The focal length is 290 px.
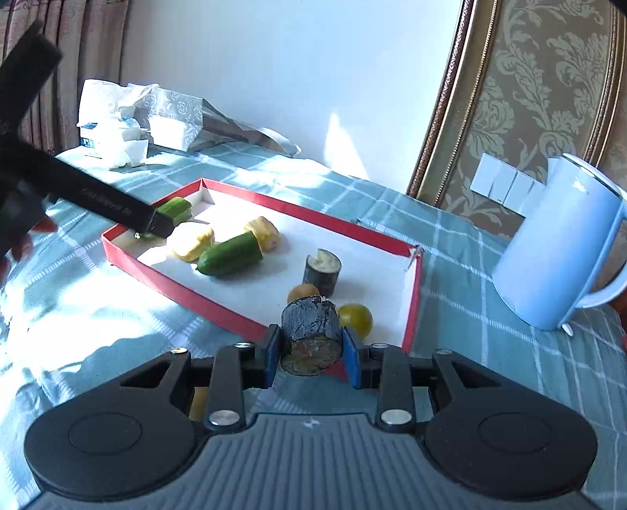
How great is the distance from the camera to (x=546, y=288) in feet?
0.988

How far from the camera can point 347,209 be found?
1.538 feet

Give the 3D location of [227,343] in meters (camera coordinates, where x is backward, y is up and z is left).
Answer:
(-0.232, -0.068, 0.070)

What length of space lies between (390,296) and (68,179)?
0.999 ft

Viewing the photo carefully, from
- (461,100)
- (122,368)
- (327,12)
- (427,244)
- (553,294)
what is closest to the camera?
(122,368)

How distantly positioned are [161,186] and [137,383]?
1.427ft

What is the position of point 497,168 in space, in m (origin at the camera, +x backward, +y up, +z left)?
(-0.514, 0.196, -0.398)

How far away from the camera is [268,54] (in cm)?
66.9

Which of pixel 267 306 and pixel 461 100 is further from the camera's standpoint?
pixel 461 100

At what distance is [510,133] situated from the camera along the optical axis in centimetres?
46.8

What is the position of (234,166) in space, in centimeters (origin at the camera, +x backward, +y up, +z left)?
(-52.2, 17.8, 14.2)

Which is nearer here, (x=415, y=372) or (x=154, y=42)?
(x=415, y=372)

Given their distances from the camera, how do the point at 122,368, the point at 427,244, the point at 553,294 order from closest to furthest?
the point at 122,368 → the point at 553,294 → the point at 427,244

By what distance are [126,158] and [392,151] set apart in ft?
1.964

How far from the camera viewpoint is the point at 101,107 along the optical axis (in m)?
0.451

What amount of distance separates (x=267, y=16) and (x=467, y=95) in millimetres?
577

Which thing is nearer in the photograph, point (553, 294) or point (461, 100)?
point (553, 294)

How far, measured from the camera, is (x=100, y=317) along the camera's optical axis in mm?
217

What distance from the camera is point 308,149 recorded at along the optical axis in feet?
2.559

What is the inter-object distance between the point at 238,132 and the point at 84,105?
397 millimetres

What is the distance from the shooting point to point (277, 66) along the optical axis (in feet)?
2.232

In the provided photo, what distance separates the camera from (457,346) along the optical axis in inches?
10.78

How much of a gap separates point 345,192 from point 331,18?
483 millimetres
